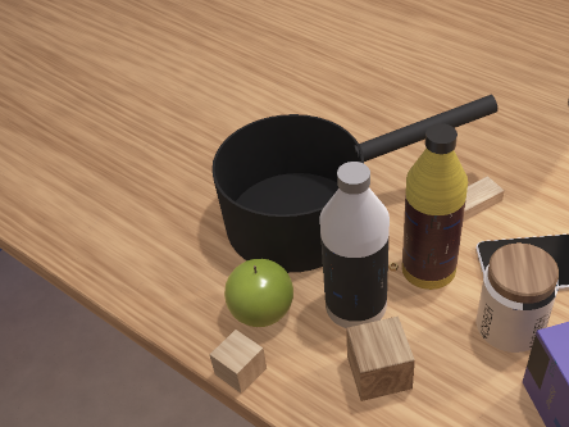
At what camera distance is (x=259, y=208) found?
3.047 ft

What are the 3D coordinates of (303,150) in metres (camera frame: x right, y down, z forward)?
(0.024, -0.078, 0.940)

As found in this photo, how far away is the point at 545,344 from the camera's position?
65.7cm

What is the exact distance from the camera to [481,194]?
89.5cm

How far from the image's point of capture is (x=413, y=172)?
738mm

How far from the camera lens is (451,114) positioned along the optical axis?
33.60 inches

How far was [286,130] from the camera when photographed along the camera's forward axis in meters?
0.92

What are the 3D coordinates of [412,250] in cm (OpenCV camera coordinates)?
(13.6, 4.0, 79.5)

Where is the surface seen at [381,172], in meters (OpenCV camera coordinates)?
(0.125, -0.053, 0.962)

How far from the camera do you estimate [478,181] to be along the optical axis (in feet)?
2.99

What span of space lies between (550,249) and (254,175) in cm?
37.0

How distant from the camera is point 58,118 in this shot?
42.85 inches

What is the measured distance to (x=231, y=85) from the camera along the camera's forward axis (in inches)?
43.91
